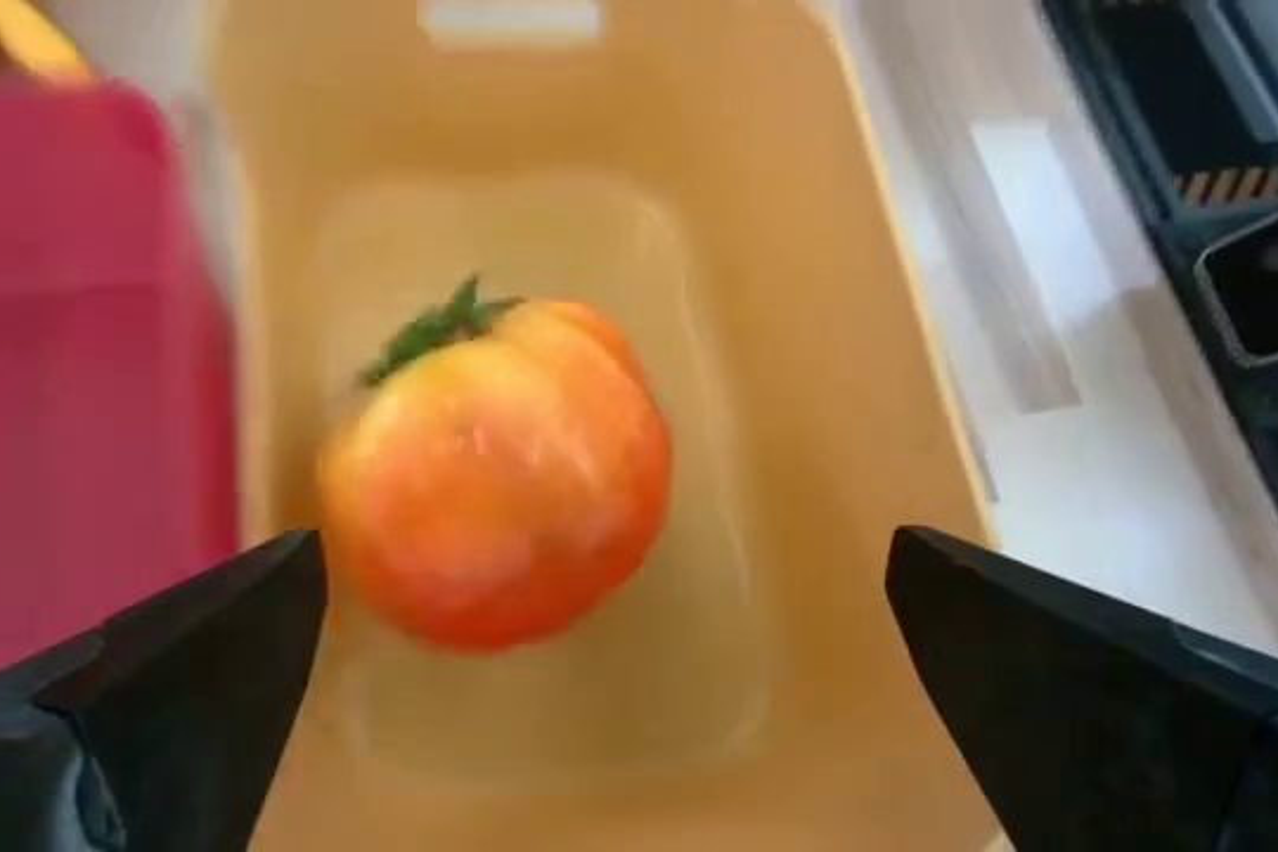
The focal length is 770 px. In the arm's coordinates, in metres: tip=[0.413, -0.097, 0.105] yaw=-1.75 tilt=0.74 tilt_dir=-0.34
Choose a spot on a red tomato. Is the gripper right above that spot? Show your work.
Red tomato: pixel (495, 472)
Where the gripper would land: (559, 613)
Gap right in the image ≈ -0.014 m
Gap up in the image ≈ 0.022 m
Image right, in the arm's axes = (cos(yaw), sin(yaw)) = (cos(-1.75), sin(-1.75)) = (-0.178, -0.984)
Image up, in the arm's axes = (-sin(yaw), cos(yaw)) = (0.984, -0.178)
Move = gap right * image right + gap up * image up = -0.014 * (-0.178, -0.984) + 0.022 * (0.984, -0.178) = (0.024, 0.010) m
Goal = tip + move = (0.413, -0.097) + (0.024, 0.010) = (0.437, -0.087) m
Length of the move = sqrt(0.024^2 + 0.010^2) = 0.026 m
Lined up (within 0.02 m)? 0.026 >= 0.02, so no
